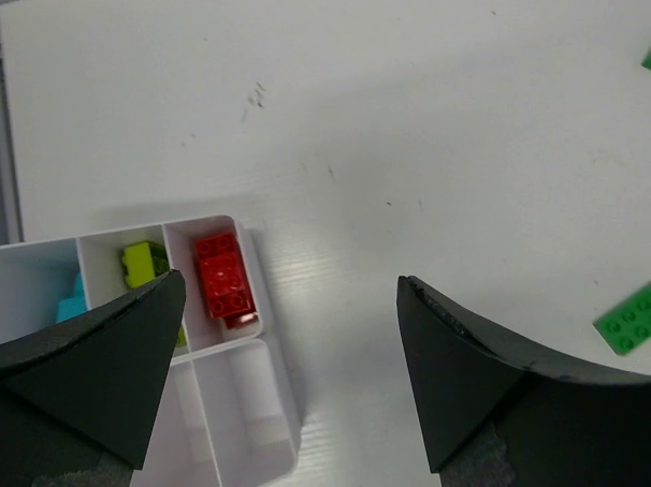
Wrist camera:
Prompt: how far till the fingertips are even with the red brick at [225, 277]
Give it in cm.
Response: It's 10.1 centimeters.

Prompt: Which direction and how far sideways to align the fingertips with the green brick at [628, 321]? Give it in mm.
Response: That's 272 millimeters right.

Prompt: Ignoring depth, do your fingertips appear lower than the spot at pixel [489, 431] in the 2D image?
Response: Nope.

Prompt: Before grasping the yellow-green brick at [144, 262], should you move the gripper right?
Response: nope

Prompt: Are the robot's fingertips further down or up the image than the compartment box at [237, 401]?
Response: In the image, the robot's fingertips appear further up.

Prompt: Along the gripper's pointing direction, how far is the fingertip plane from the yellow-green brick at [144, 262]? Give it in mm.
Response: Looks like 101 millimeters.

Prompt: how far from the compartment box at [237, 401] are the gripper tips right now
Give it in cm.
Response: It measures 24.7 centimeters.

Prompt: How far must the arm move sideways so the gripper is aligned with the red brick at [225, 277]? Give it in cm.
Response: 5.9 centimeters left, more or less.

